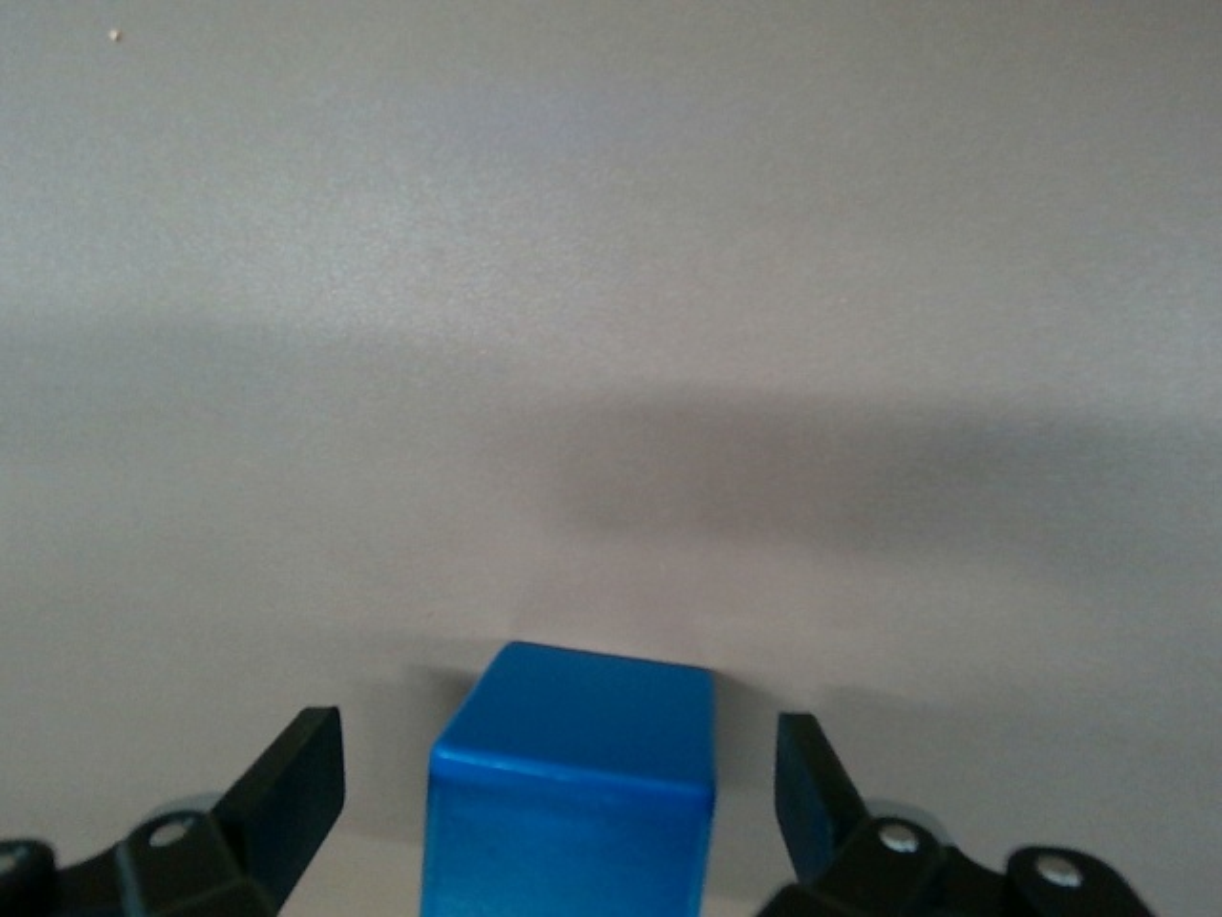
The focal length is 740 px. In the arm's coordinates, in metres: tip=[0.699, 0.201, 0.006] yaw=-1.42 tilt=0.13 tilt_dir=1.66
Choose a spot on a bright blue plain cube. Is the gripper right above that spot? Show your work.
Bright blue plain cube: at (571, 782)
Going straight down, the gripper lands at: (567, 730)
Error right in the image ≈ 0.009 m
Error up in the image ≈ 0.010 m, ignoring height (the point only appears below the landing spot because of the viewpoint)
Image right, in the arm's axes = (cos(yaw), sin(yaw)) = (cos(-1.42), sin(-1.42)) = (0.150, -0.989)
Image up, in the arm's axes = (-sin(yaw), cos(yaw)) = (0.989, 0.150)
Move = error right × image right + error up × image up = 0.009 × (0.150, -0.989) + 0.010 × (0.989, 0.150) = (0.011, -0.007) m
Goal = tip + move = (0.699, 0.201) + (0.011, -0.007) = (0.710, 0.194) m
Length of the move = √(0.011² + (-0.007)²) = 0.013 m
Lined up (within 0.02 m)? 0.013 < 0.02, so yes
